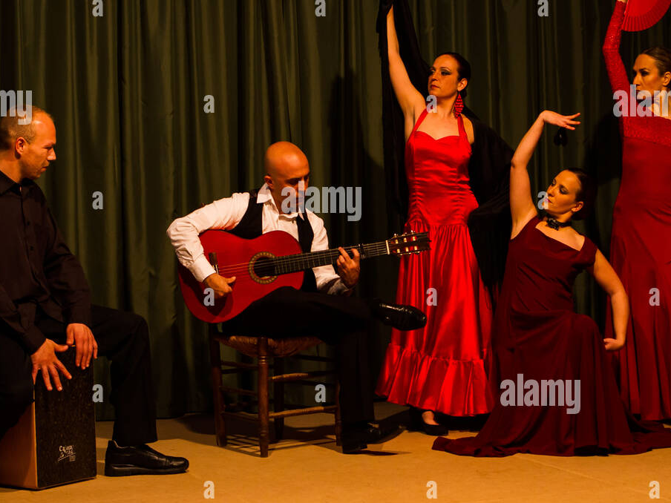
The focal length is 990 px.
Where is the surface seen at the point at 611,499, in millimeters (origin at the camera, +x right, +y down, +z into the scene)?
(862, 776, 3131)

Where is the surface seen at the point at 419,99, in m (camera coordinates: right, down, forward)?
(0.36, -0.66, 4.29)

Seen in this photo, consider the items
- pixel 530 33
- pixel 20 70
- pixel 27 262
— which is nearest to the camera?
pixel 27 262

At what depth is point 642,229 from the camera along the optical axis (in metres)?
4.45

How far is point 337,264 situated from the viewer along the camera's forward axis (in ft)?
12.4

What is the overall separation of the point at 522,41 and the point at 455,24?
1.27 ft

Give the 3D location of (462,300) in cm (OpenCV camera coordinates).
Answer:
(53, 21, 417)

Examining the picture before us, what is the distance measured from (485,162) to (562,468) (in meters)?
1.38

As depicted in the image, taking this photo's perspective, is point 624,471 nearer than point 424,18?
Yes

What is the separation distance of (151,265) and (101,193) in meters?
0.41

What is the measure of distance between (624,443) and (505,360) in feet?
1.79

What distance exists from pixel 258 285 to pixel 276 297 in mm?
101

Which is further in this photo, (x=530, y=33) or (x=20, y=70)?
(x=530, y=33)

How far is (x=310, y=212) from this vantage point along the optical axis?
4.25 meters

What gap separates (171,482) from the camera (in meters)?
3.41

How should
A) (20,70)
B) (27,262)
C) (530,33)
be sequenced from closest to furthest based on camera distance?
(27,262) < (20,70) < (530,33)

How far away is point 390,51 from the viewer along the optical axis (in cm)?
434

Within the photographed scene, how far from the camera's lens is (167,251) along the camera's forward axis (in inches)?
182

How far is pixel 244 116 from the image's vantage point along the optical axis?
15.5 feet

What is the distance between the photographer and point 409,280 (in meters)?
4.28

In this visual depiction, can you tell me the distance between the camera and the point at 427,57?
4969 mm

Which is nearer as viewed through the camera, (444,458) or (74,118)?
(444,458)

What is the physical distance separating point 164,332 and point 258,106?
116cm
